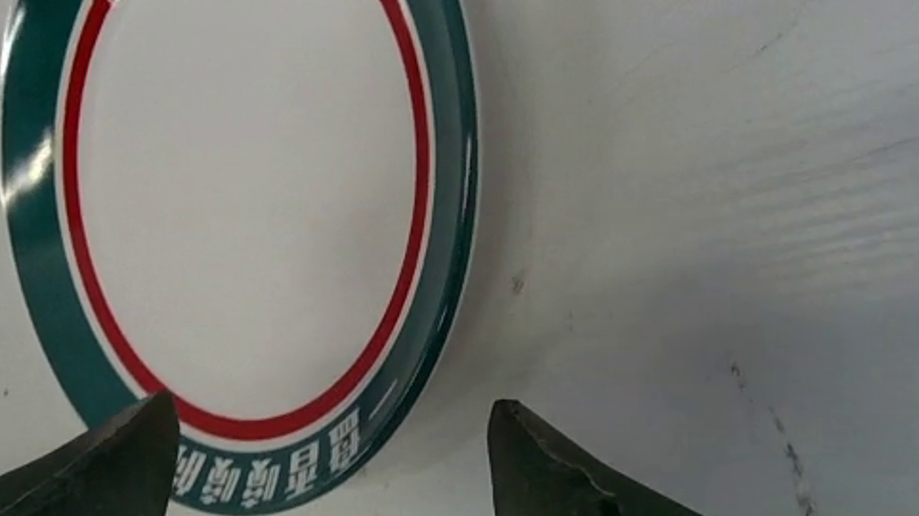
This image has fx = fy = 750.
What advance is still needed to bring the fingertips level with the plate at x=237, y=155?
=> I'd say 96 mm.
Where is the plate left-right relative to the gripper fingers, and how far?
=> About 31 mm to the left, I think.
